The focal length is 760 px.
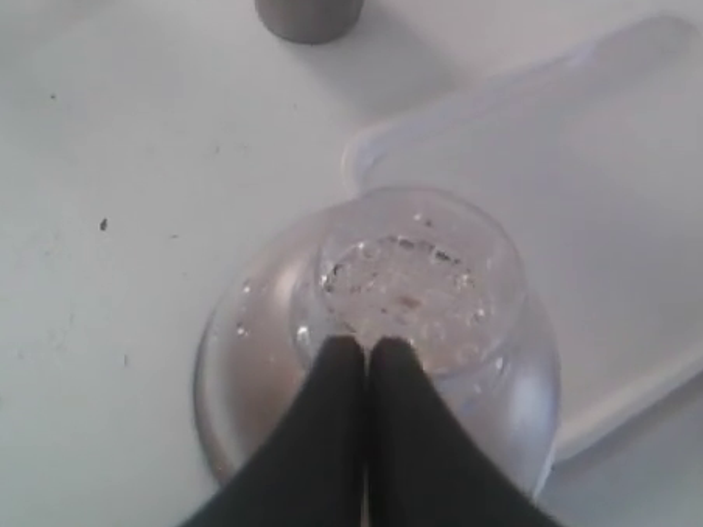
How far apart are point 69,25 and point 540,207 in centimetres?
26.6

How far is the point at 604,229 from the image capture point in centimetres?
37.6

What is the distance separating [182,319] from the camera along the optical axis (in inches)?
13.61

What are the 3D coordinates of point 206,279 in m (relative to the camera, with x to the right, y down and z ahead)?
(-0.067, 0.007, 0.354)

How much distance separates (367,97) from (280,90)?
0.05 m

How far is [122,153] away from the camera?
37.8 centimetres

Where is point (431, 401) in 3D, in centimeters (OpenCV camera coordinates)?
(1.0, 1.7, 9.7)

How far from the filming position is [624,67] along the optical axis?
1.372 feet

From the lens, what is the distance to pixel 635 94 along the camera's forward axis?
41.1cm

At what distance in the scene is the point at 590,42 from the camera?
1.390ft

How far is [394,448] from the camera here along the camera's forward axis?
0.285 feet

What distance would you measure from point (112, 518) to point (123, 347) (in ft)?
0.23

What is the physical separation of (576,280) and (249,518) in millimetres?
315

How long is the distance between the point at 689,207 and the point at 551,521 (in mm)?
351

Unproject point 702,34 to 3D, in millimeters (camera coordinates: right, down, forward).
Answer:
(200, -131, 431)

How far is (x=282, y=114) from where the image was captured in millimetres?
393

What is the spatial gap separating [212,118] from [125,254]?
84 millimetres

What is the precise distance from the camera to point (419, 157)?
0.39 metres
